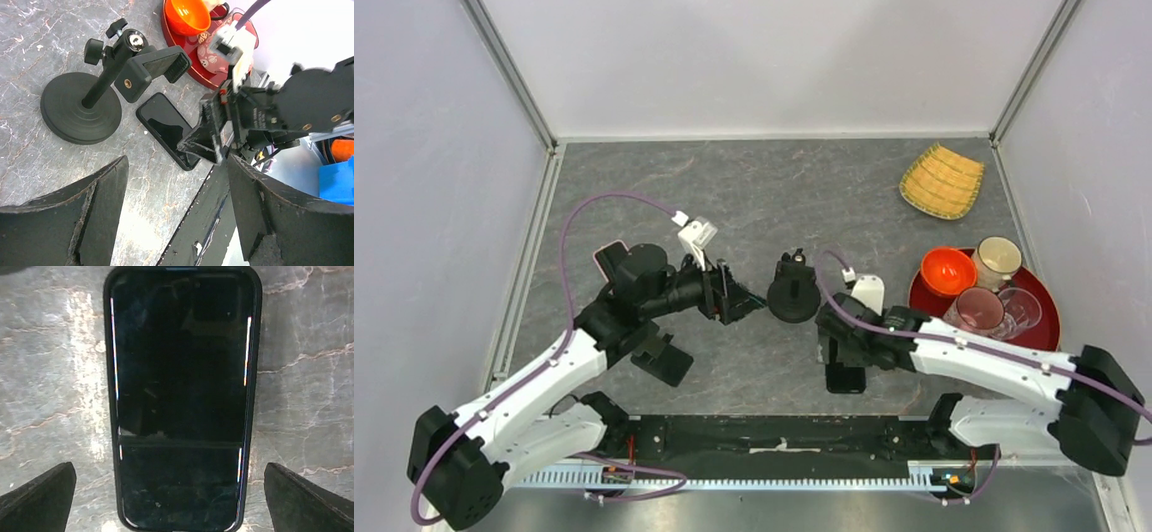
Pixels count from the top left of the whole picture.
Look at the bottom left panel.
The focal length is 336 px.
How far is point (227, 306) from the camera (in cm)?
15.7
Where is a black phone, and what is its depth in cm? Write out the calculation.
Pixel: (182, 397)
Endpoints: (109, 398), (255, 398)
Apparent span = 255 - 109 = 146 px
Real span: about 7.6 cm
Distance from the camera = focal length * real span / apparent span = 336 * 7.6 / 146 = 17.5 cm
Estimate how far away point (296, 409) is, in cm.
18.2
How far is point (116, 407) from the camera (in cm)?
17.9
